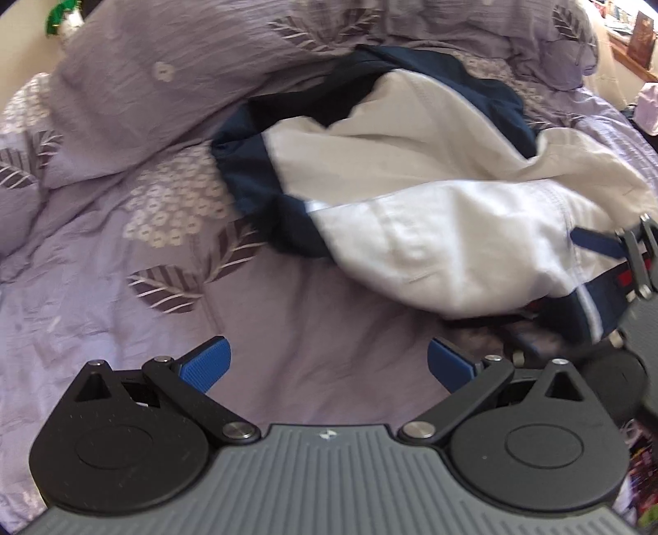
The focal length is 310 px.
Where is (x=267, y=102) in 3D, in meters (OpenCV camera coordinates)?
(-0.075, -0.218, 0.333)

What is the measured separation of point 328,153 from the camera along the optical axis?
29.5cm

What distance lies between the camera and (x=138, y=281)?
296 mm

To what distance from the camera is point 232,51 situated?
0.306 meters

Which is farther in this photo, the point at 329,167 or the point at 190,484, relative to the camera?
the point at 329,167

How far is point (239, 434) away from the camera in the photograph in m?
0.061

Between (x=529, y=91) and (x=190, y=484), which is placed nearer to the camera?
(x=190, y=484)

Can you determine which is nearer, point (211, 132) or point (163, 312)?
point (163, 312)

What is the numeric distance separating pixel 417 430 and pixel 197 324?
0.832 feet

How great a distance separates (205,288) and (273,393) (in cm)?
12.4

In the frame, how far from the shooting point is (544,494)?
3.5cm

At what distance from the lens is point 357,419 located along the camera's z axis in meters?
0.225

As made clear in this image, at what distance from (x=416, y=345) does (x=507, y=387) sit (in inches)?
6.78

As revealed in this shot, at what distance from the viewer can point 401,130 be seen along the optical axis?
0.955 ft

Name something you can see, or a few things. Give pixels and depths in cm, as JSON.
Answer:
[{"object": "lilac bedspread", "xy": [123, 246], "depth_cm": 32.0}, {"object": "lilac pillow", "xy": [172, 82], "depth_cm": 31.1}]

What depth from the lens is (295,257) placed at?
11.56 inches

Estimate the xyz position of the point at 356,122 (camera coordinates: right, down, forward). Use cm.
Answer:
(3.0, -16.3, 29.5)

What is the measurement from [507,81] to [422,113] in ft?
0.959
